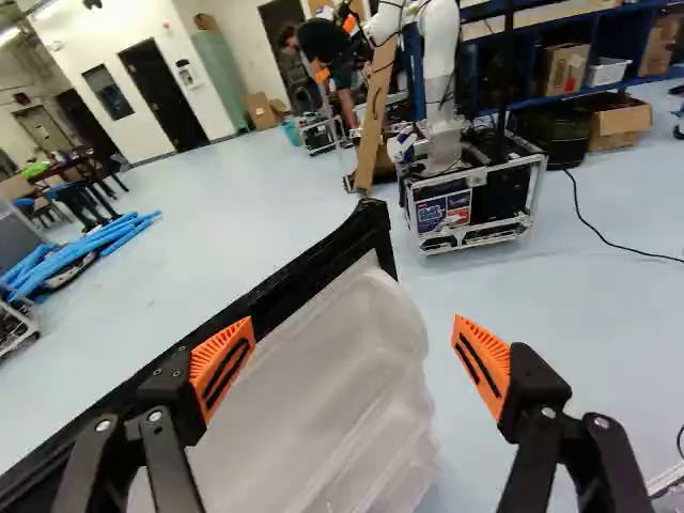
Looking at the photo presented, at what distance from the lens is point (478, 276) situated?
1211 millimetres

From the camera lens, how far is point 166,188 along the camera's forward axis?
3852 mm

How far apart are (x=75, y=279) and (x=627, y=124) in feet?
14.98

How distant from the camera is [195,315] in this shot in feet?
4.96

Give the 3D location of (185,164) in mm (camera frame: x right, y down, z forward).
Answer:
(-3287, -2037, 4942)

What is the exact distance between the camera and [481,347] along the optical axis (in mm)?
141

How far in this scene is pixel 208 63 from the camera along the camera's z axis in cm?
466.9

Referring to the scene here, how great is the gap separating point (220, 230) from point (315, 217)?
3.095 ft

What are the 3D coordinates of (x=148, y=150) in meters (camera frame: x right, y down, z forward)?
(-4.538, -2.608, 5.537)

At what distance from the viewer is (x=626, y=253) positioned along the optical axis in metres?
1.10

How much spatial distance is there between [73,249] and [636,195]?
4366 mm

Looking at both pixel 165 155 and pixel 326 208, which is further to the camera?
pixel 165 155

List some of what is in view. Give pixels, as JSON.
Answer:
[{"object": "open fridge door", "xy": [321, 413]}]

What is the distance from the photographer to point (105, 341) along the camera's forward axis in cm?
153.3

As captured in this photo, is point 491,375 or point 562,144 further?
point 562,144

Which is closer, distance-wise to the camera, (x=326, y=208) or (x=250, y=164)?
(x=326, y=208)

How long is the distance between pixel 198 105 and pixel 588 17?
611.0 cm

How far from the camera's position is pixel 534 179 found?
42.74 inches
